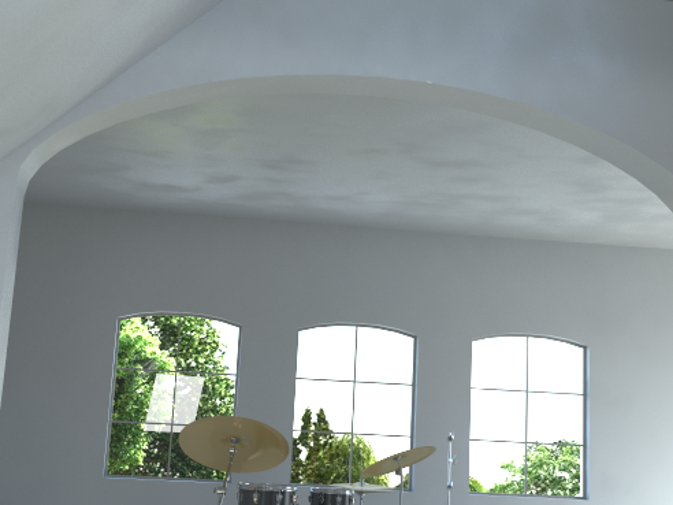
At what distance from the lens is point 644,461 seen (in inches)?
382

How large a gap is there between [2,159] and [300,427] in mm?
5580

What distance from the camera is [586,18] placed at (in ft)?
15.2

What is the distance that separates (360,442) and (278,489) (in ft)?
8.48

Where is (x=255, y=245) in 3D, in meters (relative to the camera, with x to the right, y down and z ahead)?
(-0.64, -0.06, 9.57)

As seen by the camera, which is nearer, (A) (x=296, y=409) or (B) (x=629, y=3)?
(B) (x=629, y=3)

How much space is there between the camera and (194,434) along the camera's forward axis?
685 cm

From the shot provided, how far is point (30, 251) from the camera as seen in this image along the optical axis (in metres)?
9.34

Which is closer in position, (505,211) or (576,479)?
(505,211)

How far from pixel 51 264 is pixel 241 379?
1704mm

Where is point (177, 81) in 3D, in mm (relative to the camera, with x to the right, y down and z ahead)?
(-583, -625, 4402)

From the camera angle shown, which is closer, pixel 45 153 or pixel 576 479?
pixel 45 153

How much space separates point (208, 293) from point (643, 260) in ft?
11.6

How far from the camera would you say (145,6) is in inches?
153

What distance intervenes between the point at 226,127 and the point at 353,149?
31.9 inches

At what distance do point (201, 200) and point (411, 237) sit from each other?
181 centimetres

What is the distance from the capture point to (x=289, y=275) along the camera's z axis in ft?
31.4

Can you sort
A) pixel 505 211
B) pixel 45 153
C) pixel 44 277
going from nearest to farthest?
pixel 45 153 → pixel 505 211 → pixel 44 277

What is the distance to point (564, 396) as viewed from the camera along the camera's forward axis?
32.2ft

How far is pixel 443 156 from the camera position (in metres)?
7.15

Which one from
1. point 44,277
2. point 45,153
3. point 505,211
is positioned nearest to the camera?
point 45,153

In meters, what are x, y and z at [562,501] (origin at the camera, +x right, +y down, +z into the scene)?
(1.75, 1.91, 9.59)

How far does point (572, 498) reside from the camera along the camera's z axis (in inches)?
381
